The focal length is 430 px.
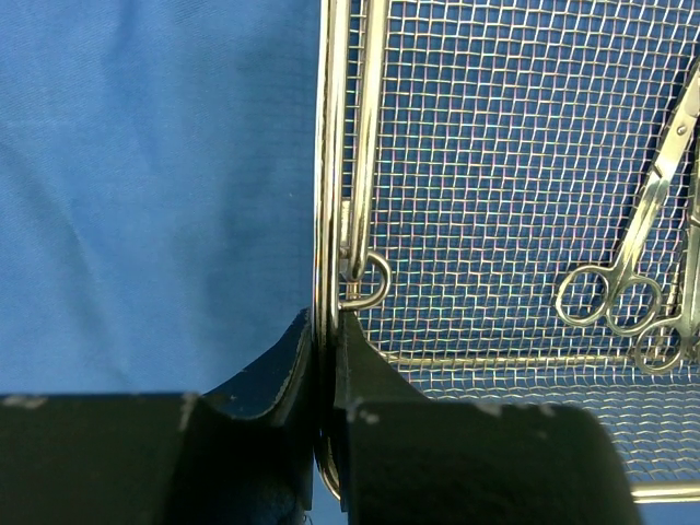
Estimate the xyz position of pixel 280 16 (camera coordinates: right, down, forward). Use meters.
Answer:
(-0.024, -0.090, 0.153)

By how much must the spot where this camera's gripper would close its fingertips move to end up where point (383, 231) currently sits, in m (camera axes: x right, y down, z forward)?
(0.020, -0.033, 0.035)

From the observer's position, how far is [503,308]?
0.20m

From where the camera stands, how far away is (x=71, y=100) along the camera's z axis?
0.15m

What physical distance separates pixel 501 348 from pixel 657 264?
0.08 metres

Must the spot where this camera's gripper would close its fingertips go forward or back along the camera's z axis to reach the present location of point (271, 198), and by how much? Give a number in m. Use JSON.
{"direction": "forward", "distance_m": 0.020}

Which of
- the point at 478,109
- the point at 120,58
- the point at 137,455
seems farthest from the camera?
the point at 478,109

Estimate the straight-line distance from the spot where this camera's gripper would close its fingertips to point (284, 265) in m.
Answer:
0.04

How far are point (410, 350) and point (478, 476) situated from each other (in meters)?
0.18

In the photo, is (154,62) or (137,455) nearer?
(137,455)

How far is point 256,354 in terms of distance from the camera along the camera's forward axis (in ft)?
0.61

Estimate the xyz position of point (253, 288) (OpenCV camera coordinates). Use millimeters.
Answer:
(-39, 9, 178)

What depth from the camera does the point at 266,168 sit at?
6.57 inches

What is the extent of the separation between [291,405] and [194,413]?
0.04m

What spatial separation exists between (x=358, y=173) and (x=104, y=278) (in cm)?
10.9

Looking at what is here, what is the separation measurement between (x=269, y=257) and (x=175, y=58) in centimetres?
8.0

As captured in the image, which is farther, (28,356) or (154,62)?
(28,356)

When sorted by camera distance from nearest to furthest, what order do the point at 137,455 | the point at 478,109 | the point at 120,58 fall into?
the point at 137,455, the point at 120,58, the point at 478,109

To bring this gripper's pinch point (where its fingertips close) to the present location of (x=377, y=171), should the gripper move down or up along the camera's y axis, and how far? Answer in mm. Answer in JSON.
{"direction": "up", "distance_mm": 57}

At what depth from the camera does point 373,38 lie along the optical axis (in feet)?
0.49

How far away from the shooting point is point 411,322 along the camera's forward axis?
0.654ft

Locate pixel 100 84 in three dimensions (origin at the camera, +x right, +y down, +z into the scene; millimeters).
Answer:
(-89, -66, 153)

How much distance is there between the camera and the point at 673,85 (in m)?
0.18

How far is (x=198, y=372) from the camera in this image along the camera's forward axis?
0.18 meters

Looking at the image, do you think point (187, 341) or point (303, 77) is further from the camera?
point (187, 341)

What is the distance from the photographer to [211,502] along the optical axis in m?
0.04

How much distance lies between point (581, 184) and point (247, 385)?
0.17m
